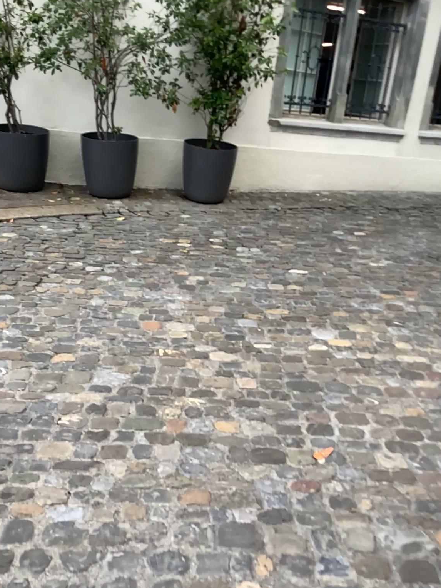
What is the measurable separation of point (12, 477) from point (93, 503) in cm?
30

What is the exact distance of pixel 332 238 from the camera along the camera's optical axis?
5.01 m

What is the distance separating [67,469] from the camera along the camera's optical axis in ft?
6.58

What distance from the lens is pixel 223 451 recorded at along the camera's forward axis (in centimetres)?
216

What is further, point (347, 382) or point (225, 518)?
point (347, 382)

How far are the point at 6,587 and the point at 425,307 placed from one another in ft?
9.41

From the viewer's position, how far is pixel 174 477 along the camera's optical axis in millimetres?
2003

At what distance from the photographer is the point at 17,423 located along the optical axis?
224 centimetres

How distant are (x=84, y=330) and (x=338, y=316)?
141cm

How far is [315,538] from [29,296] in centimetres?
221

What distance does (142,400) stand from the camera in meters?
2.45

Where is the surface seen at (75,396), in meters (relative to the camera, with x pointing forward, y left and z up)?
(2.43, 0.58, -0.41)

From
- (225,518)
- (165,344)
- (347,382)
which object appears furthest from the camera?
(165,344)

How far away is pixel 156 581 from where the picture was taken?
5.23 feet

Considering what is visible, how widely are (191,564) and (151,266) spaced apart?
2546 mm

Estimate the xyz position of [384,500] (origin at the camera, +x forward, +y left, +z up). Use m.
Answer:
(1.97, -0.53, -0.67)

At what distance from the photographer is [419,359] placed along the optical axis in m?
3.00

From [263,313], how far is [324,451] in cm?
128

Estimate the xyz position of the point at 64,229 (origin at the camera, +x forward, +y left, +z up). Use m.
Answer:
(4.72, 1.21, 0.50)

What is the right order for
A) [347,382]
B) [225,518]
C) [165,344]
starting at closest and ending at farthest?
[225,518]
[347,382]
[165,344]

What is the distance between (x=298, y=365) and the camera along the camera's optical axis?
2.85 meters
